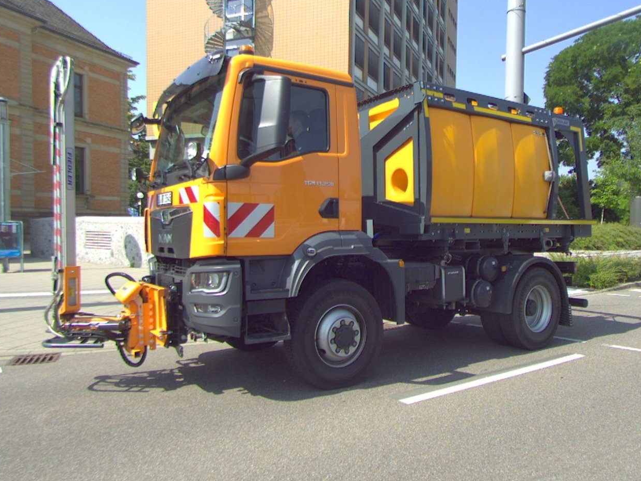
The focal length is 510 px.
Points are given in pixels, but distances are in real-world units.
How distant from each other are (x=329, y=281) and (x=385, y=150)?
2028mm

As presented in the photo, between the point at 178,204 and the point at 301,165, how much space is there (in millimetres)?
1266

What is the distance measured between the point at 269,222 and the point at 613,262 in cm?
1242

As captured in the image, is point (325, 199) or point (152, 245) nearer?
point (325, 199)

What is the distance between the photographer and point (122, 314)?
4929mm

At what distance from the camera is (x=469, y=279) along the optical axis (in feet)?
20.6

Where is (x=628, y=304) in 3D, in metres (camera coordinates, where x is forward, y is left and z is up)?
(9.88, -6.10, -1.21)

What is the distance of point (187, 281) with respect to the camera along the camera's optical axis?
15.1ft

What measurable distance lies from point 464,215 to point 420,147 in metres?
0.89

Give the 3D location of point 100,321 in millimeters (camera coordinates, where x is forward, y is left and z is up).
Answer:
(4870, 2046, -732)

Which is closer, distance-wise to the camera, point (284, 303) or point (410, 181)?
point (284, 303)

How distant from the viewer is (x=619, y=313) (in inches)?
353

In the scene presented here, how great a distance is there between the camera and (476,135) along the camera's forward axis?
5953mm

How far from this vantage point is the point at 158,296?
4911 mm

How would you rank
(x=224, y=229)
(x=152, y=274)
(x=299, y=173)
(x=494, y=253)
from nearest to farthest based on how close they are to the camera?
(x=224, y=229), (x=299, y=173), (x=152, y=274), (x=494, y=253)

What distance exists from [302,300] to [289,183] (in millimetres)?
1078

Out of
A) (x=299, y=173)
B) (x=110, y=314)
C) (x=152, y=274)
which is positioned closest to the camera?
(x=299, y=173)

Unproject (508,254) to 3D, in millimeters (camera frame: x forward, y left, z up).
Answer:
(6625, -2465, -173)

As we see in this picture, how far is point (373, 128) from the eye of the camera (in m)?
6.33

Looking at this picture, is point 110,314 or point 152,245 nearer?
point 110,314

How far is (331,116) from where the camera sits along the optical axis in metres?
4.83

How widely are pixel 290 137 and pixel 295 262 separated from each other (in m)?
1.15

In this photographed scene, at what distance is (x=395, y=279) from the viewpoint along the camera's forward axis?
17.4 feet
